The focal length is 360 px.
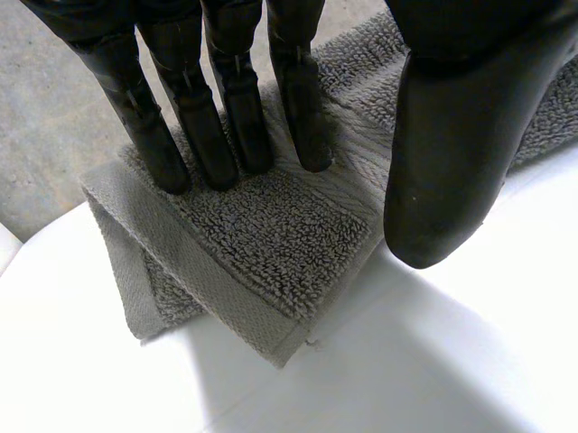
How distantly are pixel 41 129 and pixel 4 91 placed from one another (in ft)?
0.203

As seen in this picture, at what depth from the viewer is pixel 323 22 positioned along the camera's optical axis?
0.634 meters

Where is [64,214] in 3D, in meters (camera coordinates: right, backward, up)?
(-0.366, -0.571, 0.009)

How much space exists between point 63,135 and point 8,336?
36.0 cm

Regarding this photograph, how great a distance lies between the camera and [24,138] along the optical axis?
0.521m

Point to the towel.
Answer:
[272,244]

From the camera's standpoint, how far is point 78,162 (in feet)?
1.829

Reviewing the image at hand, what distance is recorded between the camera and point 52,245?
440 millimetres

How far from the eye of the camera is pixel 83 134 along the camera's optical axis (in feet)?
1.798

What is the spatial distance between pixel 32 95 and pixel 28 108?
2.0cm

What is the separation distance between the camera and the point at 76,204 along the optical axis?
57.4 cm

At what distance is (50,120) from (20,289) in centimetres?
28.6

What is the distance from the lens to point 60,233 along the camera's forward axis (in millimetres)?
473

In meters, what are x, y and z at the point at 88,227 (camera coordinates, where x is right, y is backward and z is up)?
(-0.248, -0.435, -0.010)

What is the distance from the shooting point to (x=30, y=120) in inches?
20.31
